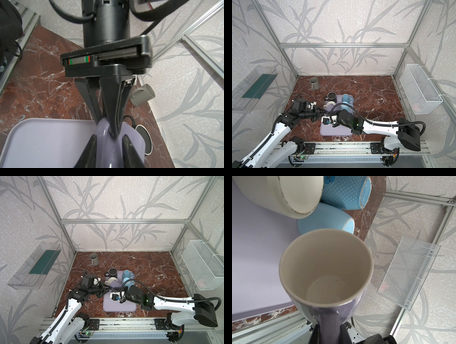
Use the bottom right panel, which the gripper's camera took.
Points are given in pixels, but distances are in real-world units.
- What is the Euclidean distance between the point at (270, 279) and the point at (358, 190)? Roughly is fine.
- 24 cm
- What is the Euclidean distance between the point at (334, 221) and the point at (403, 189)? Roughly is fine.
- 77 cm
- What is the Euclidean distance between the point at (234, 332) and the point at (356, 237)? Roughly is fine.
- 28 cm
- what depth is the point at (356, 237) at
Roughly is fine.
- 12 cm
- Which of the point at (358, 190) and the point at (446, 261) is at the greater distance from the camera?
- the point at (446, 261)
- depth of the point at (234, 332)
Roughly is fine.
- 19 cm
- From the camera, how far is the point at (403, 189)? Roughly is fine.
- 78 cm
